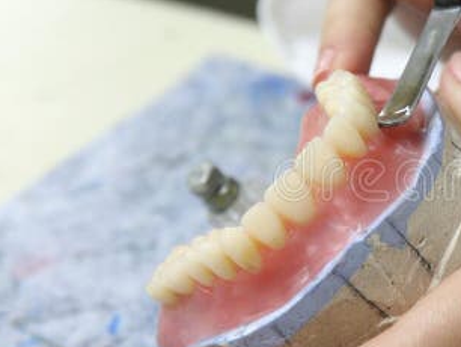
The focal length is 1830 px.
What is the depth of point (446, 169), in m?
0.362
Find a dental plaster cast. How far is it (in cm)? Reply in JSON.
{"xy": [333, 237], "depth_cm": 35.4}
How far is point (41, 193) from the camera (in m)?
0.470
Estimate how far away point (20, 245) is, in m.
0.451
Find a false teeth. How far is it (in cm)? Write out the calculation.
Pixel: (279, 196)
Edge pixels: (164, 302), (372, 103)
Span in pixels = √((372 - 164)² + (302 - 103)²) = 288 px
Actual span ≈ 5.6 cm
Distance = focal length · actual span / span in pixels = 1830 · 5.6 / 288 = 35.6 cm
